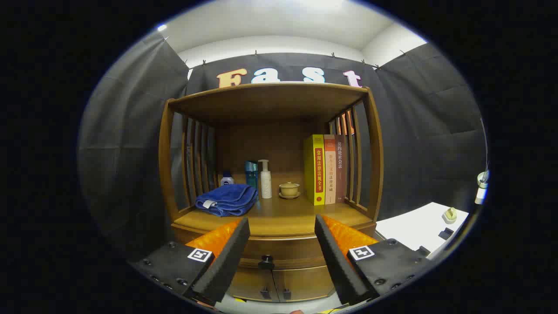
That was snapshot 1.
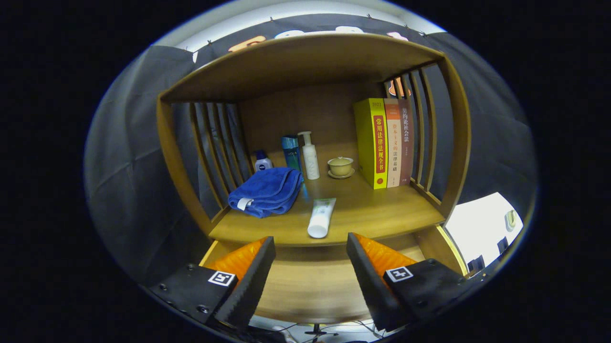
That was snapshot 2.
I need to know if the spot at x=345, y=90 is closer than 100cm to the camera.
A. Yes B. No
A.
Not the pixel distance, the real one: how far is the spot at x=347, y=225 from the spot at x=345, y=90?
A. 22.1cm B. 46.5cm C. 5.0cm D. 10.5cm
B.
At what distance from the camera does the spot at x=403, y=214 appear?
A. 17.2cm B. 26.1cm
B.
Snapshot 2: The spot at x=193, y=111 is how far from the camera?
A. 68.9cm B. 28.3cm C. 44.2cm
B.
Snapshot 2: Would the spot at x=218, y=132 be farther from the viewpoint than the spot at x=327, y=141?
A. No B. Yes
A.
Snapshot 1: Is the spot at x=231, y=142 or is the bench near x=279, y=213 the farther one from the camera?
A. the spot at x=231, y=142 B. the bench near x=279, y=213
A.
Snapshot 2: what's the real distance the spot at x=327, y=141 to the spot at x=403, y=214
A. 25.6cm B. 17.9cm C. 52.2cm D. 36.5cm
D.
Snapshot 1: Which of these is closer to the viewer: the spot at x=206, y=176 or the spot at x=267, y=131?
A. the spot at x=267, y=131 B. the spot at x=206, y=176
B.
